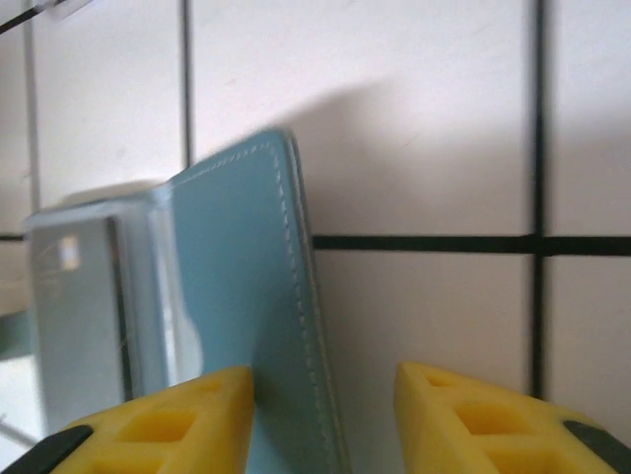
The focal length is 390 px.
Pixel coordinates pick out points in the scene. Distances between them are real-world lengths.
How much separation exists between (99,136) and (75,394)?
0.103 m

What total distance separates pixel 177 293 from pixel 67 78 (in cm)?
11.0

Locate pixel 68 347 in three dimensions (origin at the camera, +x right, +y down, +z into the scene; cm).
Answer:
(-10.1, 4.3, 15.8)

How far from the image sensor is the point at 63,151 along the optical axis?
0.540 feet

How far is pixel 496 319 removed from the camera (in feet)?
0.273

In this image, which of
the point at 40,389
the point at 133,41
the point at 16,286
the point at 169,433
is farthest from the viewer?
the point at 16,286

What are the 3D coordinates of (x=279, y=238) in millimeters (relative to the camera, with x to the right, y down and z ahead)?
(-8, -1, 89)

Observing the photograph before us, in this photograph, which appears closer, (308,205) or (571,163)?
(571,163)

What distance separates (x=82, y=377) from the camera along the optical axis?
0.501 feet

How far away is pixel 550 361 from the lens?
0.079 m

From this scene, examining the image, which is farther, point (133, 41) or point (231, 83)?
point (133, 41)

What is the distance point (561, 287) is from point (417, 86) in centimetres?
5.3

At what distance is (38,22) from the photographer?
0.169 metres

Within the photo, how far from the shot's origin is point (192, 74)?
0.125m

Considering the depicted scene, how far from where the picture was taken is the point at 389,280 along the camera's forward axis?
9.5 centimetres

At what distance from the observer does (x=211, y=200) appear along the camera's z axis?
0.105 m

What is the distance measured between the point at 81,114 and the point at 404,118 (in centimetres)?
13.5
